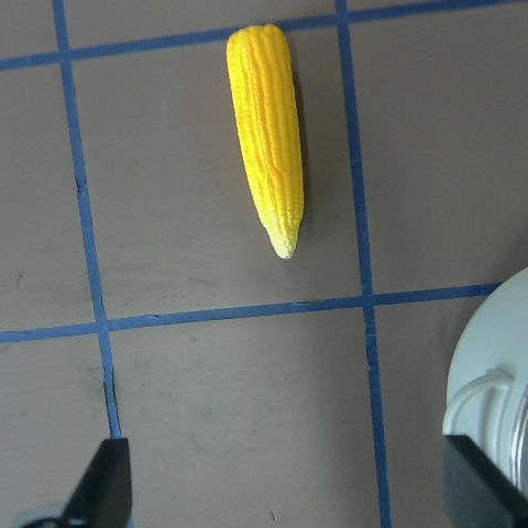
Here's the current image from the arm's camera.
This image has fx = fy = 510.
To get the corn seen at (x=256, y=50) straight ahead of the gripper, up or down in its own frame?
Up.
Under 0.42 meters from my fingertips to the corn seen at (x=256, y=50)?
Yes.
